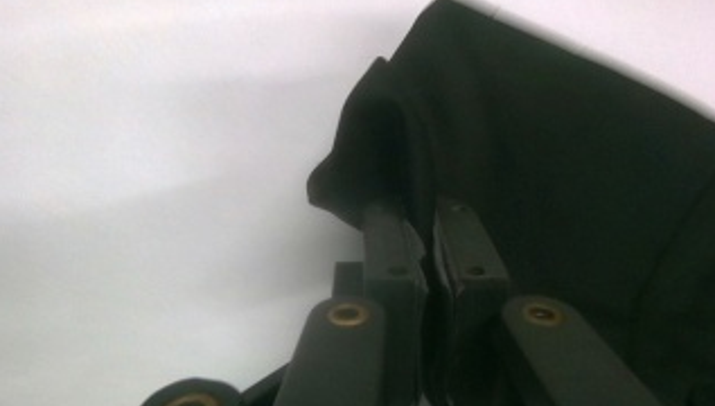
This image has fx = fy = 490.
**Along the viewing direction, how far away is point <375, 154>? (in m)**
0.12 m.

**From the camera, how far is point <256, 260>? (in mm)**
139 mm.

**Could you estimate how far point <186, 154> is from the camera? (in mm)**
146 mm.

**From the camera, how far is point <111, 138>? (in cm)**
14 cm.

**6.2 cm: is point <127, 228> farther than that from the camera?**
Yes.

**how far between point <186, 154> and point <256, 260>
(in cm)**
4 cm.

